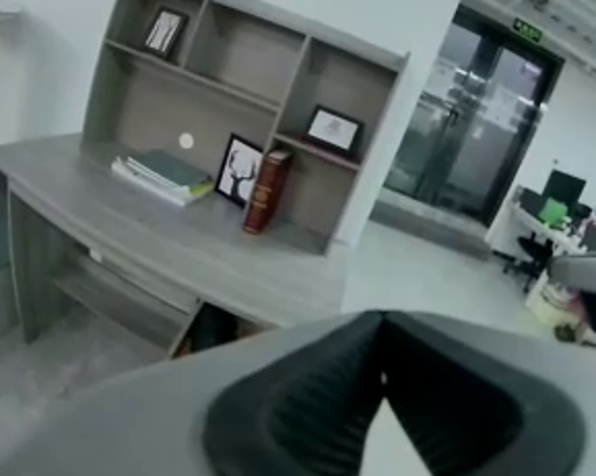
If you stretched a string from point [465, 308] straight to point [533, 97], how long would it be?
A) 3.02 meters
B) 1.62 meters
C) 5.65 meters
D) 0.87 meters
A) 3.02 meters
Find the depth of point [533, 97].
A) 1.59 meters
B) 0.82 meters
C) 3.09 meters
C) 3.09 meters
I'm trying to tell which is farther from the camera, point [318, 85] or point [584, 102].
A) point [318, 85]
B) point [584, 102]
B) point [584, 102]
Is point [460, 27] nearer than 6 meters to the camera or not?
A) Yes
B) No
A) Yes
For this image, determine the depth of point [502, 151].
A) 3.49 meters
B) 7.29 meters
A) 3.49 meters
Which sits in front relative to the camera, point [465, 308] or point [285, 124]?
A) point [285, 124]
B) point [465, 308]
A) point [285, 124]
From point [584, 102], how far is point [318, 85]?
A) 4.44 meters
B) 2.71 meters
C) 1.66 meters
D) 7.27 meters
A) 4.44 meters
